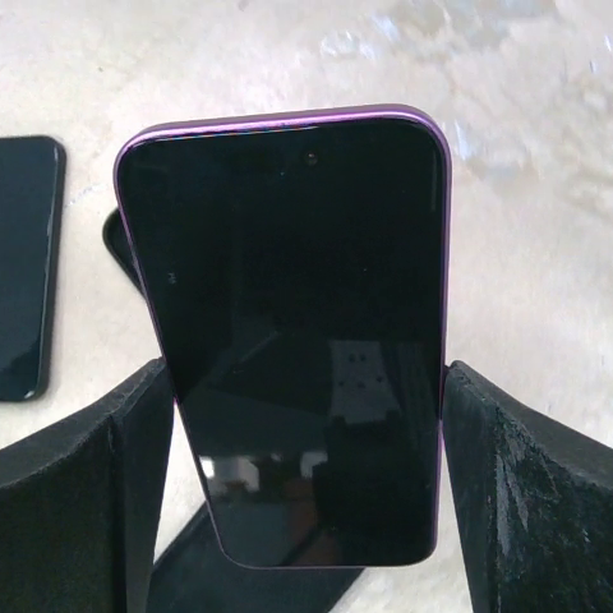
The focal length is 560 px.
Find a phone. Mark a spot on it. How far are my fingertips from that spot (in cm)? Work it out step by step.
Where the fingertips would meet: at (309, 372), depth: about 15.0 cm
Phone: at (284, 207), depth: about 11.7 cm
Forward = object depth - fingertip depth = 11.7 - 15.0 = -3.3 cm
Right of the fingertips: about -0.5 cm
Down from the fingertips: about -3.8 cm
Distance = sqrt(forward^2 + right^2 + down^2) = sqrt((-3.3)^2 + (-0.5)^2 + (-3.8)^2) = 5.1 cm
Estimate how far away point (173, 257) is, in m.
0.124
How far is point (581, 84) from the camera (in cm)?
26.2
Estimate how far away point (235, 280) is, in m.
0.126
